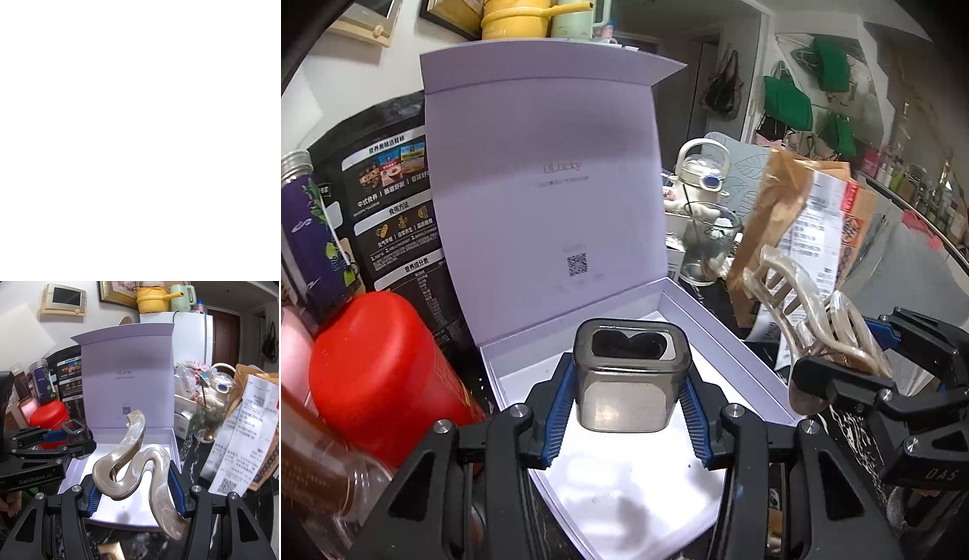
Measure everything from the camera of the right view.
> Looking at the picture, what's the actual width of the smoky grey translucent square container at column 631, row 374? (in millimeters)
I'd say 39 mm.
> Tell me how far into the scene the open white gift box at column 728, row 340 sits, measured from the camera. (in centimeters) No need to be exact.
Roughly 26 cm.
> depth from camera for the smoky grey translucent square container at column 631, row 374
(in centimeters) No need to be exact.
I'd say 9 cm.
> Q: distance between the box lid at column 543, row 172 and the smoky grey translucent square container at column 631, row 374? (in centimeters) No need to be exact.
Approximately 18 cm.
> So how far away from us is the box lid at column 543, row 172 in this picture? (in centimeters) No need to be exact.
Maybe 19 cm.
